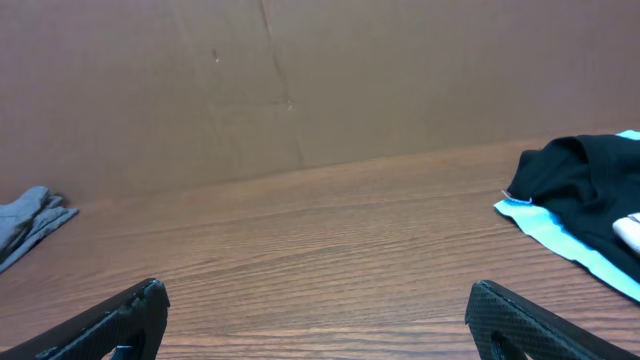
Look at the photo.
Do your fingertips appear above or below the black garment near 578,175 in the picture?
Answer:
Below.
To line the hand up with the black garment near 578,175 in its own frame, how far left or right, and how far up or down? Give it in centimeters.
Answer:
Right by 28.6 centimeters; down by 7.3 centimeters.
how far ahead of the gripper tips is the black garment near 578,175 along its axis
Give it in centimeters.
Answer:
About 25.4 centimeters.
